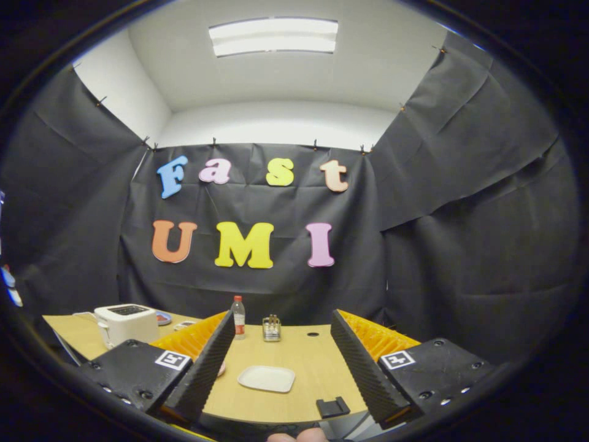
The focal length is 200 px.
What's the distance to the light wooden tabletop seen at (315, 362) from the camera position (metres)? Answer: 0.475m
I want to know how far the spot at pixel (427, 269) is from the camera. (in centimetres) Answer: 74.8cm
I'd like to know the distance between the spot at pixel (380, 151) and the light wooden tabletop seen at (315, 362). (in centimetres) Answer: 147.6cm
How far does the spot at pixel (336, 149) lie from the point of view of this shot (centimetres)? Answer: 147.3cm
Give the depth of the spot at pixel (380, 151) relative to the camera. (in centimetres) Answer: 127.5cm
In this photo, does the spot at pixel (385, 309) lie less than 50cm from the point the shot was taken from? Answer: No
